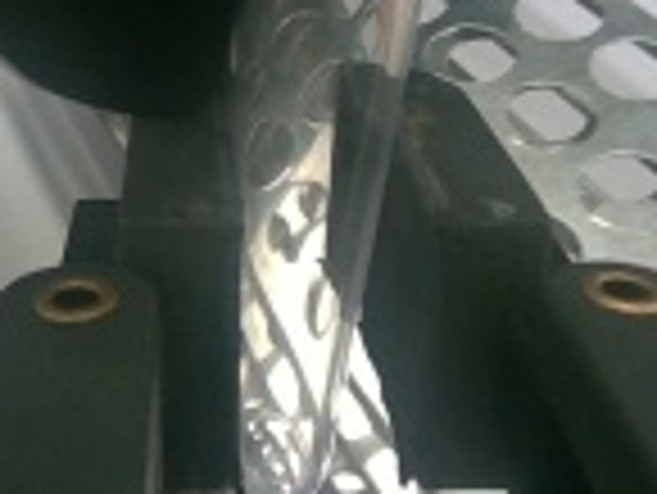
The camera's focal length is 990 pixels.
depth of the spot at pixel (555,369)
Answer in mm. -> Looks like 75 mm.
Next: the spot at pixel (514,24) or the spot at pixel (210,265), which is closer to the camera? -> I'd say the spot at pixel (210,265).
Depth reading at the spot at pixel (83,387), in mm? -> Maybe 64 mm.
